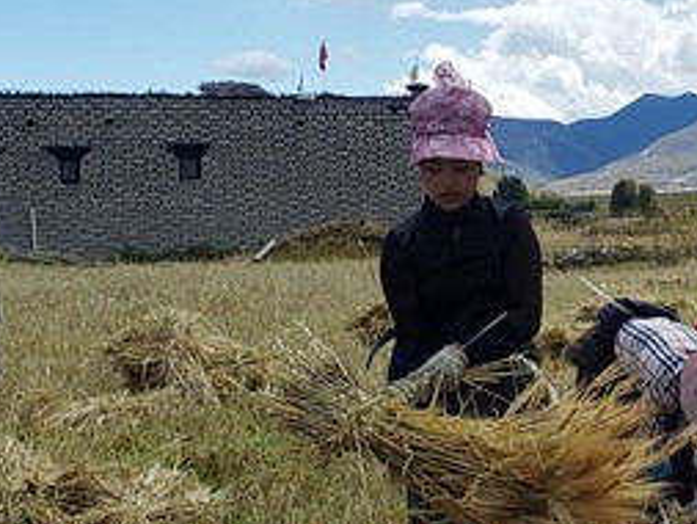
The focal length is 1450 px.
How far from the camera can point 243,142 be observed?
41.4m

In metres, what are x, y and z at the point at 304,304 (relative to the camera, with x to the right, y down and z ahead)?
(-0.46, 0.48, 16.30)

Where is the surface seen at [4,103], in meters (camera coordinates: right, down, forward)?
(-8.76, -4.10, 39.40)

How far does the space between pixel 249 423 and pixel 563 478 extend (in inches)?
200

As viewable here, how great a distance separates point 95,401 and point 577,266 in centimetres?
1975

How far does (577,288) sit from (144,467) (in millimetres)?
12818

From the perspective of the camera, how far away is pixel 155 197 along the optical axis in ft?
134

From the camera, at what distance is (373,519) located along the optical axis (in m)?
5.72

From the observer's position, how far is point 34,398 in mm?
9075

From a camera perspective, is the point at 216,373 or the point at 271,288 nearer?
the point at 216,373

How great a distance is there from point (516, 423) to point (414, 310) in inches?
27.9

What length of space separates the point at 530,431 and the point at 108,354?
23.4 feet

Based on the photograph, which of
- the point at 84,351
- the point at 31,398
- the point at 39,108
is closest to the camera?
the point at 31,398

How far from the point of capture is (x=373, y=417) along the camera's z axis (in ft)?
10.8

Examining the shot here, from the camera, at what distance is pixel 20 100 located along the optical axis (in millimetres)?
39495

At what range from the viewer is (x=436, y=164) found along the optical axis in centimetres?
367

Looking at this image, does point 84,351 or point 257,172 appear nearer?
point 84,351

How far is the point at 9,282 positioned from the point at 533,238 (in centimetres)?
2140

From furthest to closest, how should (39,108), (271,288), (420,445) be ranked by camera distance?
(39,108) > (271,288) > (420,445)

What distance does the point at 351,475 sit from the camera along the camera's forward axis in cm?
638

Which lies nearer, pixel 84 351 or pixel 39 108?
pixel 84 351

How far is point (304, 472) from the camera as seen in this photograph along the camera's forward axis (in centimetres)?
654

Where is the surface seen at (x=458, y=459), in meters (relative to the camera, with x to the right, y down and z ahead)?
(0.24, 0.43, 3.18)
